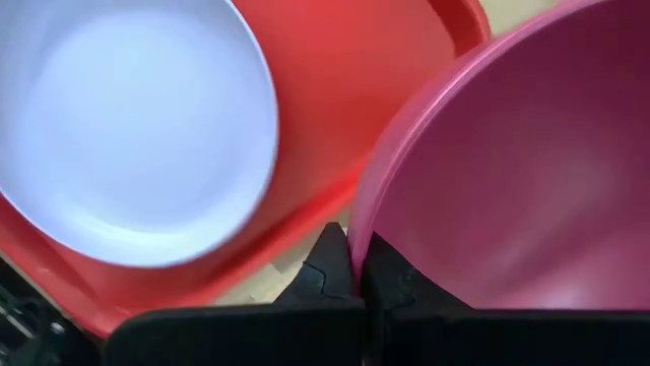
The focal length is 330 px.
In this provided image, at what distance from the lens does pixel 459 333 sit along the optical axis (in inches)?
1.50

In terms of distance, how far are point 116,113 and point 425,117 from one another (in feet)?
0.933

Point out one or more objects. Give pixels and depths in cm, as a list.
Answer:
- lavender plate (123, 122): 27.7 cm

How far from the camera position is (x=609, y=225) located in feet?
0.454

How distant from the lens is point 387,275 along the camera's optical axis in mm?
71

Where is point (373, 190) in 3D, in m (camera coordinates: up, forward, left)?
(-0.001, 0.088, -0.012)

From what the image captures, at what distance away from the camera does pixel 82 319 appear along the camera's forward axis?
31.4 centimetres

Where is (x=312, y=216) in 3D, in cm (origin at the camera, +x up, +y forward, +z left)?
(-2.6, 28.5, 1.3)

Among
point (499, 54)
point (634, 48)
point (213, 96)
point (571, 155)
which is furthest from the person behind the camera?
point (213, 96)

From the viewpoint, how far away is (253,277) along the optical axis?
320 mm

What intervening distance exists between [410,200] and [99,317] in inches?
13.68

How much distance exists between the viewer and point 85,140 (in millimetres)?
282

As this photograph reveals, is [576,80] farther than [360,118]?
No

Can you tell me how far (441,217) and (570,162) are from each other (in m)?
0.057

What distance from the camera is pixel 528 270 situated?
142mm

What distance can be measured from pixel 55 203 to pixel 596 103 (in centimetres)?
37.8

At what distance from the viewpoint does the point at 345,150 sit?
283 millimetres

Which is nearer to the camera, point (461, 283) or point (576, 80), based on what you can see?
point (576, 80)
